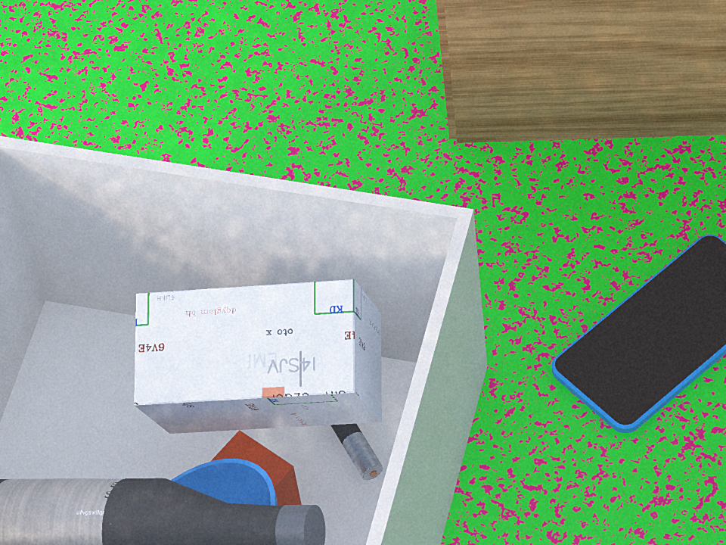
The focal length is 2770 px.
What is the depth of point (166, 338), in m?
1.613
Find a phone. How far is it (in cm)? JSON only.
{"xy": [652, 340], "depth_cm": 173.7}
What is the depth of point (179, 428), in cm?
166.3
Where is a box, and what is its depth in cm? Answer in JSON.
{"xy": [259, 356], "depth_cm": 159.7}
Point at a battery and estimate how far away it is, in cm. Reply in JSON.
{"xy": [358, 450], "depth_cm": 170.0}
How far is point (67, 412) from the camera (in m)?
1.750
